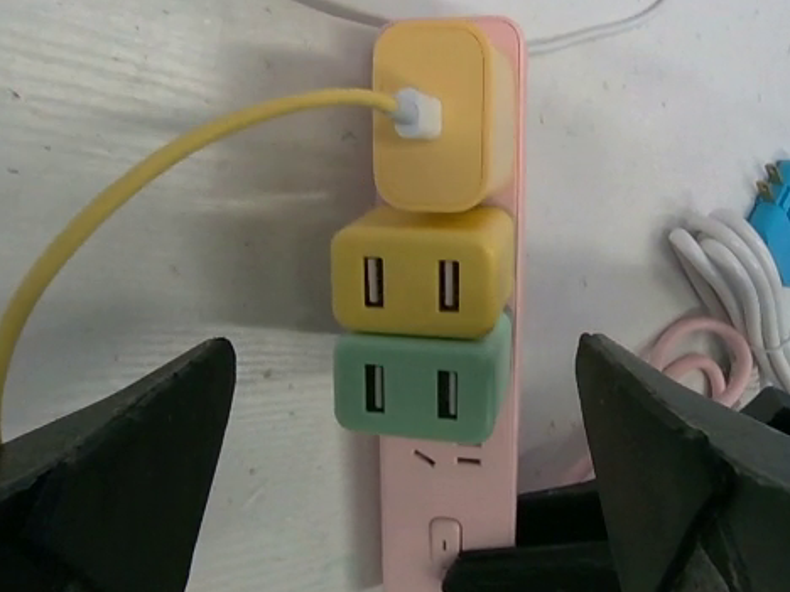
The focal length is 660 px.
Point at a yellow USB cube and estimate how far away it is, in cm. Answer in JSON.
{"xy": [422, 272], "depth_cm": 15.2}
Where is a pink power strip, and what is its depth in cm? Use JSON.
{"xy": [485, 503], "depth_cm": 20.8}
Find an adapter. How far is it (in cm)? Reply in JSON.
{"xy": [785, 218], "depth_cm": 36.4}
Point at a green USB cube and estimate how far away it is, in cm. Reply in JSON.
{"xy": [422, 390], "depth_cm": 15.7}
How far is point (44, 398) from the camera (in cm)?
16.5
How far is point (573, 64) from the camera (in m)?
0.264
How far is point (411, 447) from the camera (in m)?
0.209
